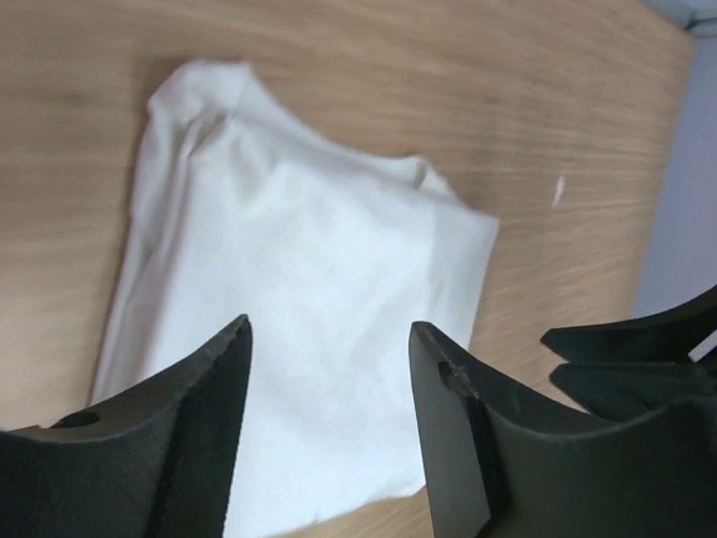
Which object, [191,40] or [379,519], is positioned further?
[379,519]

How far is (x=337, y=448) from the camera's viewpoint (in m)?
0.287

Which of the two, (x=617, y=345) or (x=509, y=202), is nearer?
(x=617, y=345)

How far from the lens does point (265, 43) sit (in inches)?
9.05

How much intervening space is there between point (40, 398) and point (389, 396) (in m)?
0.191

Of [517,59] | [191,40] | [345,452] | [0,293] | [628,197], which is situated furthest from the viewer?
[628,197]

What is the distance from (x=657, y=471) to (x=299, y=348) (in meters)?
0.224

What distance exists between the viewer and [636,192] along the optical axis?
616 millimetres

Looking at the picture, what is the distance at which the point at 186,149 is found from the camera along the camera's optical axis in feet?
0.692

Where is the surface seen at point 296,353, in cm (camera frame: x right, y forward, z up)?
(-3.2, 25.7, -4.4)

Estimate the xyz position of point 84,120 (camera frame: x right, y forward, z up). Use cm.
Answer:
(-10.7, 18.7, 5.8)

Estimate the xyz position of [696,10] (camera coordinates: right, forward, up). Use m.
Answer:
(0.424, 0.620, 0.325)

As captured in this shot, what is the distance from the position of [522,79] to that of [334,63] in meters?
0.192

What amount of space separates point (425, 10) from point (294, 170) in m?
0.149

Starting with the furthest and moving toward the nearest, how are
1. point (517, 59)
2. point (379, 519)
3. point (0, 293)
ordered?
point (379, 519) > point (517, 59) > point (0, 293)

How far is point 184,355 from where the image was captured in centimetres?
21.3

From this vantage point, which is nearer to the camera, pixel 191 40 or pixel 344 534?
pixel 191 40

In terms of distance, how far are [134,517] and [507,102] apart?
383mm

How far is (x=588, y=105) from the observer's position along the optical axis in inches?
18.57

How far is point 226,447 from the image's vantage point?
4.42 inches

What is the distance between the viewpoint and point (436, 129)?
330 millimetres

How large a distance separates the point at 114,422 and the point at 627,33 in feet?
1.897

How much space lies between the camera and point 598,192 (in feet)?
1.758
